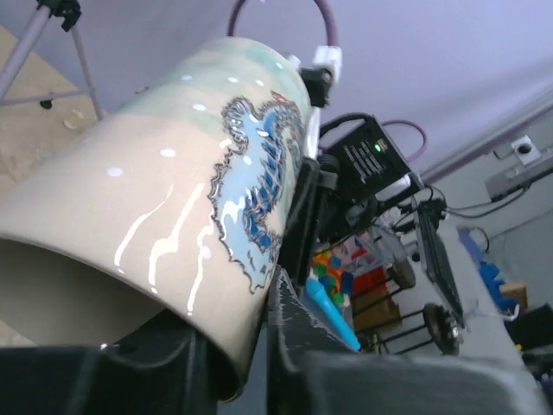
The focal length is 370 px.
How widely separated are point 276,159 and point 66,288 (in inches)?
3.61

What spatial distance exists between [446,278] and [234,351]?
0.81 meters

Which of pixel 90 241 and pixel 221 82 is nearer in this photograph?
pixel 90 241

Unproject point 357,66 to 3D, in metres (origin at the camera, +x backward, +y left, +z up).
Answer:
(-0.762, -0.164, 0.287)

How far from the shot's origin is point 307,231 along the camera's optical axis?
233mm

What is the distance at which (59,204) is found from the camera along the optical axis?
85 mm

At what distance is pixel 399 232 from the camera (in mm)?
996

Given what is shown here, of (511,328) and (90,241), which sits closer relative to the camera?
(90,241)

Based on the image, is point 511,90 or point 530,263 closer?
point 511,90

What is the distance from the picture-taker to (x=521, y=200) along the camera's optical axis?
291.6 centimetres

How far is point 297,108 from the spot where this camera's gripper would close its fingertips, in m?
0.08

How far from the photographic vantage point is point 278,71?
0.17 meters

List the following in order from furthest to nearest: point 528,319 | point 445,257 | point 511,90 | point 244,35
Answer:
point 528,319 → point 445,257 → point 511,90 → point 244,35

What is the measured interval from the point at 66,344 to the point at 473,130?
35.39 inches

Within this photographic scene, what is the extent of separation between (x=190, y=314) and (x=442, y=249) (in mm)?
935

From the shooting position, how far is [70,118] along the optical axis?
709 mm

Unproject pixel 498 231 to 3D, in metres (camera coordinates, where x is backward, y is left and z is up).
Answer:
(-3.018, -1.774, -0.191)

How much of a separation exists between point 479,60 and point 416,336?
83.18 inches

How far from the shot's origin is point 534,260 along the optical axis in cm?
275.4

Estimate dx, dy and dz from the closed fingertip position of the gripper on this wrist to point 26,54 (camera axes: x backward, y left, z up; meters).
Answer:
(-0.311, 0.306, 0.221)

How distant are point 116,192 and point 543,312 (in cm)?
319.0

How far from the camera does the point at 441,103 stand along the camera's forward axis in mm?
802

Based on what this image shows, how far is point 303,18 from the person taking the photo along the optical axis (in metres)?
0.70

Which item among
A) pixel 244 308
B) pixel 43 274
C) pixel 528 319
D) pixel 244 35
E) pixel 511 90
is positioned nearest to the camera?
pixel 244 308

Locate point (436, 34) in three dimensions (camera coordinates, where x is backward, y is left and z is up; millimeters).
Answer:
(-720, -307, 332)

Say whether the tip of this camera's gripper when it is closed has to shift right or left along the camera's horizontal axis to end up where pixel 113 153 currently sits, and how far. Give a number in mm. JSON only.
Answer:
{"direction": "left", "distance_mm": 32}

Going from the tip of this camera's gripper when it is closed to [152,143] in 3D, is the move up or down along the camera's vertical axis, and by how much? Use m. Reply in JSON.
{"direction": "up", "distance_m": 0.044}
